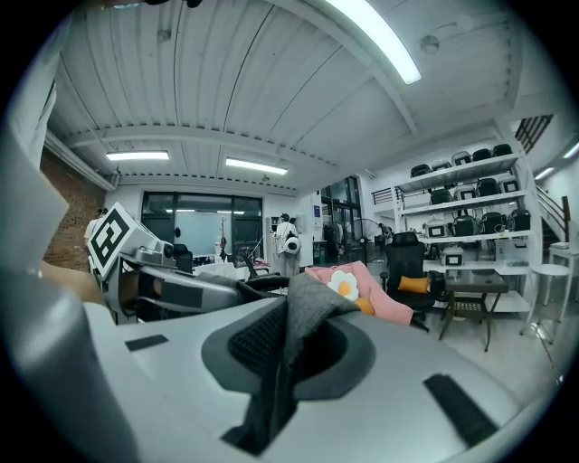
Give the 3D distance separating point <239, 155> and the armchair seen at <384, 299>. Measure in feet. Roughly is fine. Not visible? Then just say "null".

11ft

Give the depth of point <407, 187> relative to the camera. Measure in feet. Roughly is fine.

6ft

